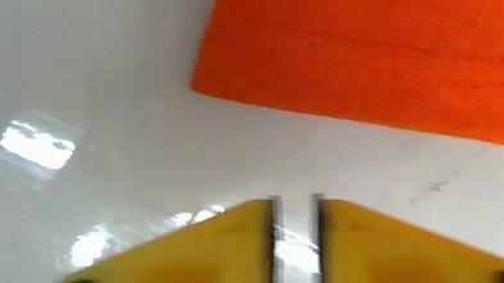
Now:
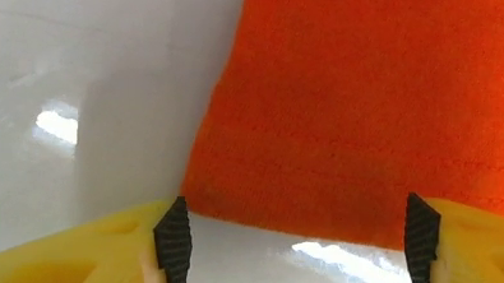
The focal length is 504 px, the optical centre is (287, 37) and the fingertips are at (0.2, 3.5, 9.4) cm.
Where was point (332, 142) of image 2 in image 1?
[312, 33]
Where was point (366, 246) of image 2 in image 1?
[343, 119]
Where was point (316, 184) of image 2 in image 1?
[302, 68]
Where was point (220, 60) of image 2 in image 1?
out of view
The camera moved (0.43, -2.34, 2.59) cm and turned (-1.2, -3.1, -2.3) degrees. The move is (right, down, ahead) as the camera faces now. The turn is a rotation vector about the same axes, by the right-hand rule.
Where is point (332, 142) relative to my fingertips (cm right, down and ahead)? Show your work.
In image 1: (312, 33)
Lens distortion: small
With the camera's turn undone = (312, 33) rotated by (1.2, 3.1, 2.3) degrees = (340, 24)
Parallax in y = 24 - 142 = -118 px
Pixels from centre = 24 - 37 = -13 px
Depth = (focal length * move down - pixels from centre * move ahead) / parallax = (504 * (-2.34) - (-13) * 2.59) / (-118) = (-1179.36 - (-33.67)) / (-118) = -1145.69 / (-118) = 9.7 cm
Right of the camera = (x - centre x) * depth / focal length = (332 - 287) * 9.7 / 504 = 0.9 cm
Down from the camera = (y - centre y) * depth / focal length = (142 - 37) * 9.7 / 504 = 2.0 cm
From the fingertips = (right, down, depth) - fingertips = (0.9, 2.0, 9.7) - (0.2, 3.5, 9.4) = (0.7, -1.5, 0.3) cm
Is that point where the fingertips would close? maybe
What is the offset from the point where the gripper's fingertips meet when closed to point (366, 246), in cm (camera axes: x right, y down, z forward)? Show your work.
In image 1: (343, 119)
Lens distortion: small
With the camera's turn undone = (343, 119) rotated by (1.2, 3.1, 2.3) degrees = (367, 111)
Parallax in y = 111 - 246 = -135 px
Pixels from centre = 111 - 37 = 74 px
Depth = (focal length * move down - pixels from centre * move ahead) / parallax = (504 * (-2.34) - 74 * 2.59) / (-135) = (-1179.36 - 191.66) / (-135) = -1371.02 / (-135) = 10.2 cm
Right of the camera = (x - centre x) * depth / focal length = (366 - 287) * 10.2 / 504 = 1.6 cm
Down from the camera = (y - centre y) * depth / focal length = (246 - 37) * 10.2 / 504 = 4.2 cm
From the fingertips = (right, down, depth) - fingertips = (1.6, 4.2, 10.2) - (0.2, 3.5, 9.4) = (1.4, 0.7, 0.8) cm
Is that point where the fingertips would close? maybe
